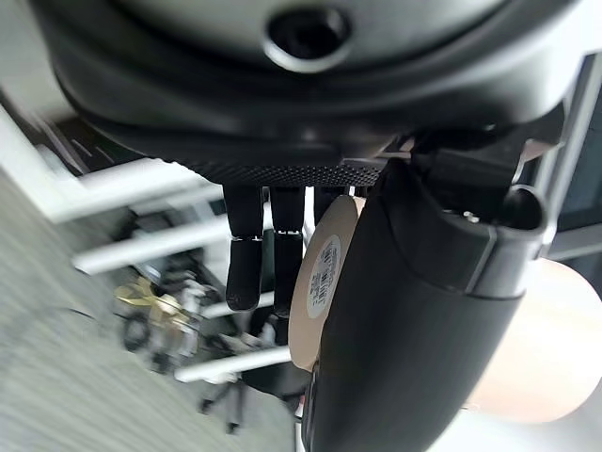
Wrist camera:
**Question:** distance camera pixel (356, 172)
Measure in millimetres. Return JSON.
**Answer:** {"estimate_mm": 100}

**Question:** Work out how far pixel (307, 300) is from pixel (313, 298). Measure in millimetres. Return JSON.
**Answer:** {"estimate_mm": 7}

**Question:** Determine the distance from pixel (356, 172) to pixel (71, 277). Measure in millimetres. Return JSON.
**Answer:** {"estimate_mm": 1161}

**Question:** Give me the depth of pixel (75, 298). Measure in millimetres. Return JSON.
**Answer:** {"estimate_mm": 920}

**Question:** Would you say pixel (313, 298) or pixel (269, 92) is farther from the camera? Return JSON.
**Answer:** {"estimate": "pixel (313, 298)"}

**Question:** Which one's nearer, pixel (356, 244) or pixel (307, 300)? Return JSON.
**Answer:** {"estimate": "pixel (356, 244)"}

